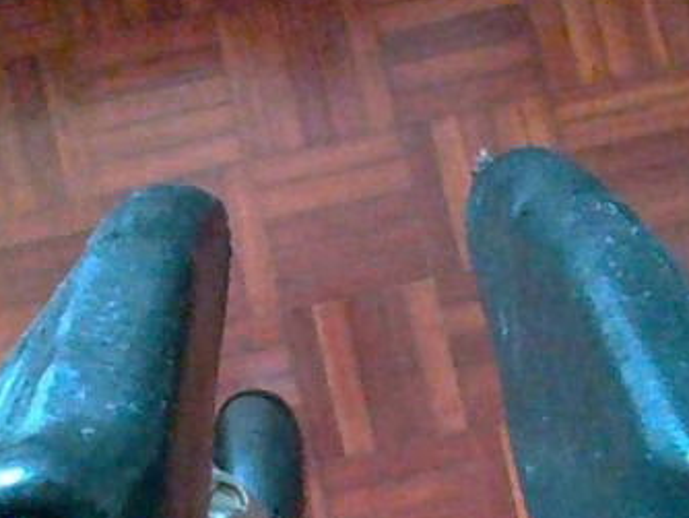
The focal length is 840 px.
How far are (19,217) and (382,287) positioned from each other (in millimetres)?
308

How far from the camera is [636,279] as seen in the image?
0.218ft

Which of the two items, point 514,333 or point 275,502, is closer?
point 514,333

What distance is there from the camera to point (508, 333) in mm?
85

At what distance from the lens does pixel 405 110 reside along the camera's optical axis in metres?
0.691

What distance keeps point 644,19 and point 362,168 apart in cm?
26.3

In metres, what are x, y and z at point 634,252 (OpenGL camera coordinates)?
(0.024, 0.000, -0.069)

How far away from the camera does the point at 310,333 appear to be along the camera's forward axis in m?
0.684

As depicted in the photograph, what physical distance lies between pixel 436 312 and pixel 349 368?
0.278 feet

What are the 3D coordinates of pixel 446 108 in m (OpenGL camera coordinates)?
(0.086, 0.123, -0.691)

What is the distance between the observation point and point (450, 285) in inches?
26.93

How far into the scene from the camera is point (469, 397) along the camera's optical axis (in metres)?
0.676

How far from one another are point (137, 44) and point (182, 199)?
0.658m

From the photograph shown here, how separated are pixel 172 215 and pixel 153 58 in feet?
2.154

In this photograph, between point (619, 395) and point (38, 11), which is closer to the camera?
point (619, 395)

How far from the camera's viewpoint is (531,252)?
79 mm

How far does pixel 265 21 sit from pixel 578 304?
0.662m

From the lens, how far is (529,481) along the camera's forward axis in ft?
0.256

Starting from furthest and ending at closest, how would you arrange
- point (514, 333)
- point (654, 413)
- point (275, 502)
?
point (275, 502) > point (514, 333) > point (654, 413)

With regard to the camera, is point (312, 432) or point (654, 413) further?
point (312, 432)

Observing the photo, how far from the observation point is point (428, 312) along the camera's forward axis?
68.3 cm

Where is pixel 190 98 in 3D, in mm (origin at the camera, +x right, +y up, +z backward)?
(-126, 132, -696)

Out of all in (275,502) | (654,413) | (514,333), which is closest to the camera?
(654,413)
